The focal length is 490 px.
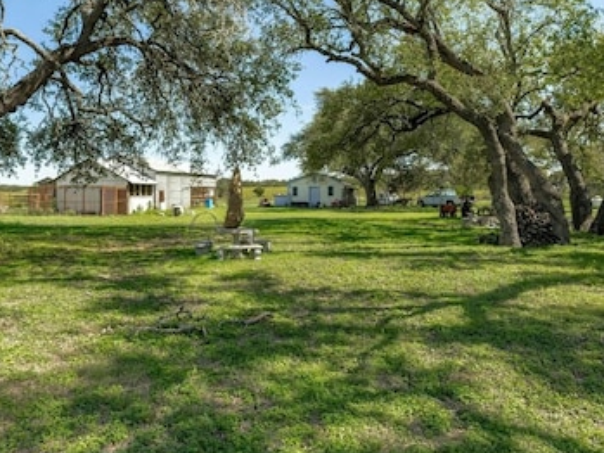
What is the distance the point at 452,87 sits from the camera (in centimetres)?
1468

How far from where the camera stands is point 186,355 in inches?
186

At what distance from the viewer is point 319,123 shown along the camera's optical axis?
22784 millimetres

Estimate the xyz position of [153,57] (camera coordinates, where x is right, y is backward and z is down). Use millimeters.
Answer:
(-3255, -10155, -3663)

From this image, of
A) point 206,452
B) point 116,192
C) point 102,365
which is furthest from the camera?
point 116,192

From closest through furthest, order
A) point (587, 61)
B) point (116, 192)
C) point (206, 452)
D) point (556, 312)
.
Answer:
point (206, 452) < point (556, 312) < point (587, 61) < point (116, 192)

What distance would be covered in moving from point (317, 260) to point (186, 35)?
5.50 meters

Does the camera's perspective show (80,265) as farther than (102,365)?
Yes

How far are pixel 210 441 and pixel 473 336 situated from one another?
342 cm

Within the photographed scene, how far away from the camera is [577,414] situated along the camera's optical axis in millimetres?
3883

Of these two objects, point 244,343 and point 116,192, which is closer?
point 244,343

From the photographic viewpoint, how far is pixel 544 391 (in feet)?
14.0

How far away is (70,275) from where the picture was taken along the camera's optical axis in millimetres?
8469

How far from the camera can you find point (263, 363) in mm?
4583

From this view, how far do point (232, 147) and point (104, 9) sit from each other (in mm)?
4158

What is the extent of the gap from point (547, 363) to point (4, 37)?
7575 mm

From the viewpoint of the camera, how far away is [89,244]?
1301 centimetres

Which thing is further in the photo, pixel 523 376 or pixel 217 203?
pixel 217 203

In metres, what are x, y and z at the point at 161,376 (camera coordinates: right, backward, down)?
(-1.22, -4.22, 1.28)

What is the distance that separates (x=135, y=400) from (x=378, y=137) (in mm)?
17528

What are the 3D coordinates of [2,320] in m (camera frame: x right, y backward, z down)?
(-3.59, -5.60, 1.13)

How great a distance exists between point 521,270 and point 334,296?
4.25 m

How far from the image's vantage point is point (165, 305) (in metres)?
6.56
